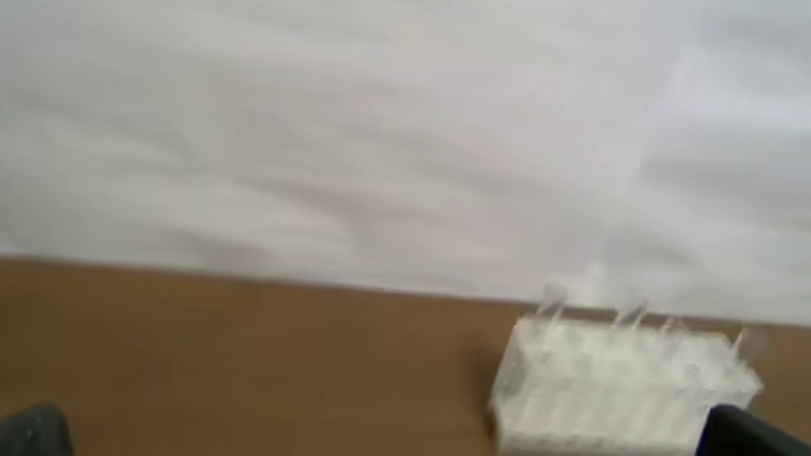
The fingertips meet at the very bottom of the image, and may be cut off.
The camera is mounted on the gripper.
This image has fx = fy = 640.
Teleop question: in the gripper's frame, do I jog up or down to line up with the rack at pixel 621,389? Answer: down
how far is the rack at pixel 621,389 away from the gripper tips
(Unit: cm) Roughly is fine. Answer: 42 cm
